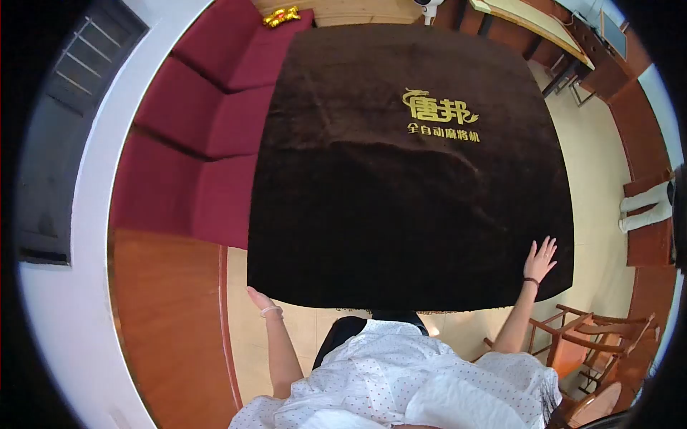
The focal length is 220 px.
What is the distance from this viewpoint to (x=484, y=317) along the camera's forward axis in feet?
3.823

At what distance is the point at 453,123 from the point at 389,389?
622mm

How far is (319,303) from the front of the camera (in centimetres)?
53.2

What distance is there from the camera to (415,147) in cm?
52.0

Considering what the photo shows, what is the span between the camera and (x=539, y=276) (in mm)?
398

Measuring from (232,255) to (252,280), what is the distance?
1077 mm

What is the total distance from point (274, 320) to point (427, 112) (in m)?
0.668

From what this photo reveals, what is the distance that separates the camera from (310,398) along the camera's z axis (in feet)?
0.607

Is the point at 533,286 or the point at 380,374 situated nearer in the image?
the point at 380,374

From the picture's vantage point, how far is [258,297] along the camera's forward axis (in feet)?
1.644

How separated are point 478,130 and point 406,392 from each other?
0.631m

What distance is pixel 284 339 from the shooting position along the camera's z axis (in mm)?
421

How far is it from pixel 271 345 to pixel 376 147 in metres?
0.529

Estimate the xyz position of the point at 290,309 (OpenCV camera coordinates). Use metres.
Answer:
(-0.446, 0.617, 1.375)

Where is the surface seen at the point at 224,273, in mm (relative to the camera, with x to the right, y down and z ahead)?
(-943, 387, 1344)

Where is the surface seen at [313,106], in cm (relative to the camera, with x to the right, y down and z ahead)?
(-12.2, -33.0, 57.1)

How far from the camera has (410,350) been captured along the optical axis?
0.841ft

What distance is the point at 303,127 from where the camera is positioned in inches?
21.90

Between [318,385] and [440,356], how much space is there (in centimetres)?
15.9
